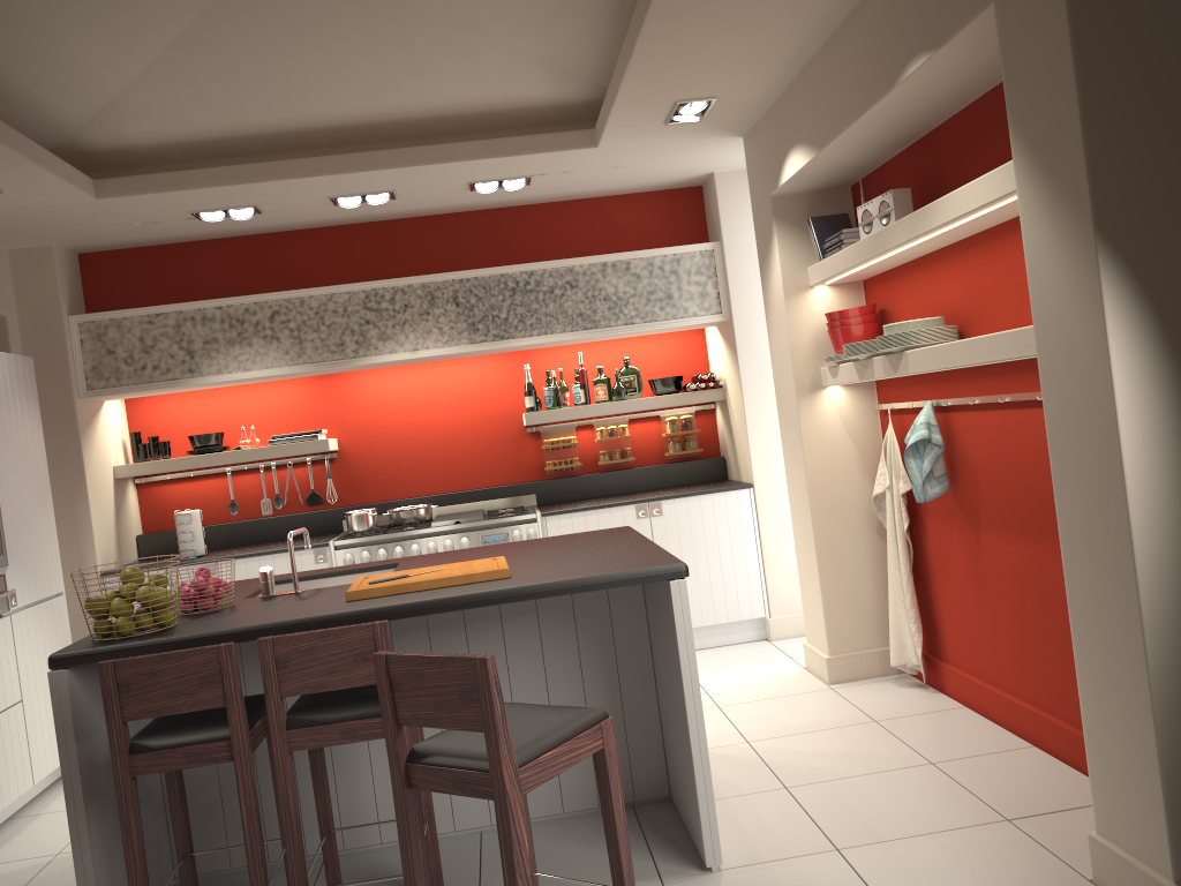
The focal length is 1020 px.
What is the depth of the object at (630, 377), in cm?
709.7
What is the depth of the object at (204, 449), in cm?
683.5
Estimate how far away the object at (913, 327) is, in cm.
441.8
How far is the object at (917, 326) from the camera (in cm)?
441.8
